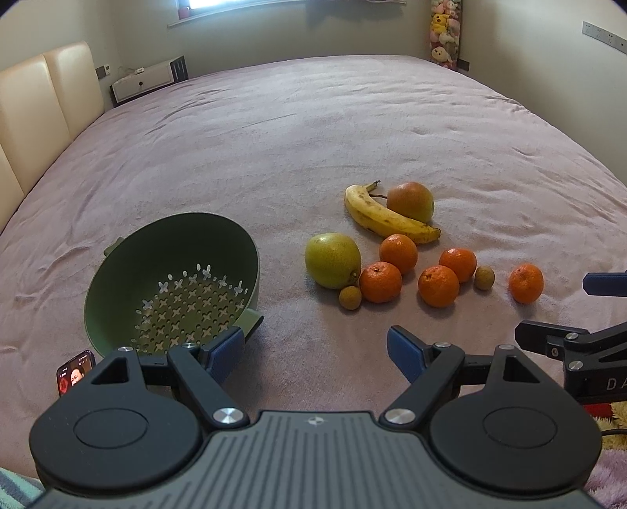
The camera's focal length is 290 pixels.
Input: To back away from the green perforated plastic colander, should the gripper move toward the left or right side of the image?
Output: right
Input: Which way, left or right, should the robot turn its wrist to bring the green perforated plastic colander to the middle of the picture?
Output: left
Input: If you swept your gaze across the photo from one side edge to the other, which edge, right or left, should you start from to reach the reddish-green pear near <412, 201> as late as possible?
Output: left
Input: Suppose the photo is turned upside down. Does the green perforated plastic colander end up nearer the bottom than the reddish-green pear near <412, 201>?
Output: no
